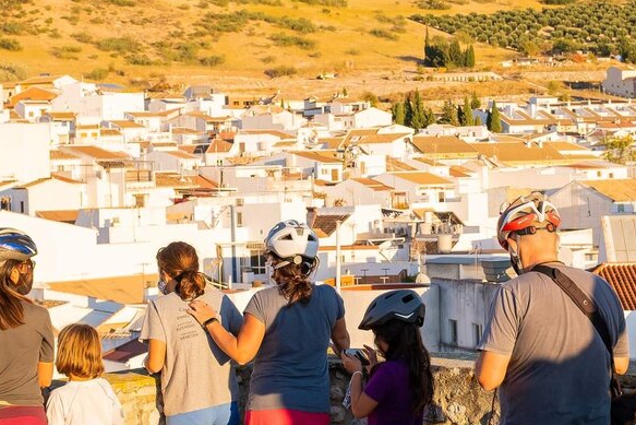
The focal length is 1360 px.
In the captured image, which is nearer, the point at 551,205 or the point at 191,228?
the point at 551,205

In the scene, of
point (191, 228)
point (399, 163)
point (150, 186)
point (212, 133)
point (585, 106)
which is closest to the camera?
point (191, 228)

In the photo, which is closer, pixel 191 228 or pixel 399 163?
pixel 191 228

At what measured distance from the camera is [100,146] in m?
45.3

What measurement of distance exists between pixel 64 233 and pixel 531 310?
21415mm

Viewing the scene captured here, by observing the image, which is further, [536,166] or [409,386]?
[536,166]

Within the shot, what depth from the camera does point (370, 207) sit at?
32.0m

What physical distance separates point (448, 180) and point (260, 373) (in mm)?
34123

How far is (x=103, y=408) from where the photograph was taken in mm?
5435

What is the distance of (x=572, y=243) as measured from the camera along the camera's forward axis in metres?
26.7

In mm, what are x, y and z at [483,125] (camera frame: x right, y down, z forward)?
(8362, -4402, 68284)

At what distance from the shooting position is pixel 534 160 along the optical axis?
169ft

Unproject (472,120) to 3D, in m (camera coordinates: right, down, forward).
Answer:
(8.06, -4.77, 70.49)

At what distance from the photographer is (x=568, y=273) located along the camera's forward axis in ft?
14.9

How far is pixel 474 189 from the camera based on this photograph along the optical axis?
38.7 m

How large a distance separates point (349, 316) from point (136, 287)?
8.70 m

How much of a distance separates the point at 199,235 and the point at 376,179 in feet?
40.0

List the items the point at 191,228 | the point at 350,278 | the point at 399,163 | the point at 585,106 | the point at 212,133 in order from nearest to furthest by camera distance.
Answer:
the point at 350,278 < the point at 191,228 < the point at 399,163 < the point at 212,133 < the point at 585,106

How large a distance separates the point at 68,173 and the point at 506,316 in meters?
34.0

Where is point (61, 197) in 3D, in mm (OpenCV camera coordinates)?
(-6028, -363, 32428)

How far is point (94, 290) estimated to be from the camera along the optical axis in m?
24.4

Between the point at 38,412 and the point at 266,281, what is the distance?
63.1ft

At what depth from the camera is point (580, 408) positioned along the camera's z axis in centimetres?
451
